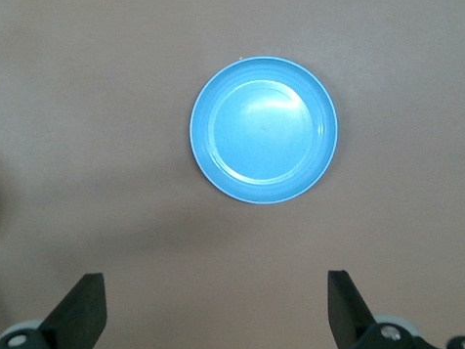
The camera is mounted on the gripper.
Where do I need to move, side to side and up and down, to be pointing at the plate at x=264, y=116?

right 45 millimeters; up 50 millimeters

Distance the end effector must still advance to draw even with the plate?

362 millimeters

